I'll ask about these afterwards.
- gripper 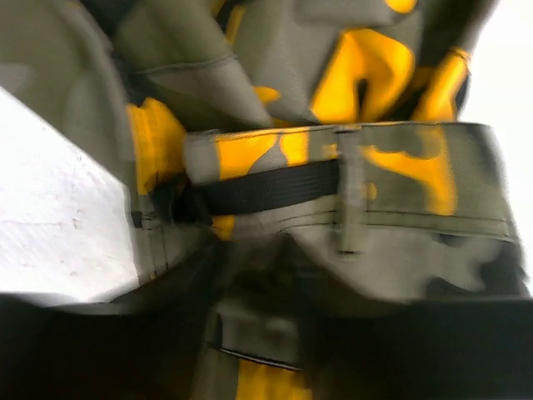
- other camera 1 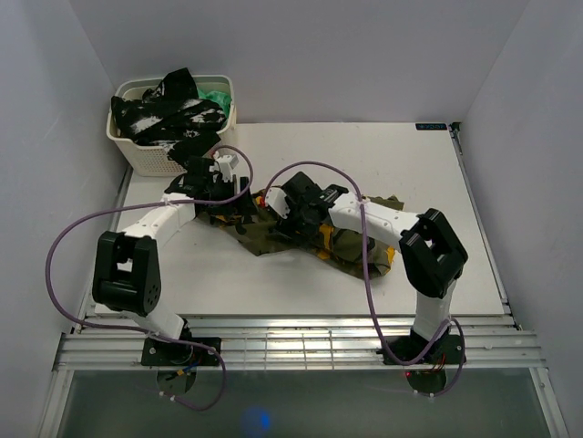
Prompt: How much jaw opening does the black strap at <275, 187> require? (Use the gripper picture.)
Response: 0.015 metres.

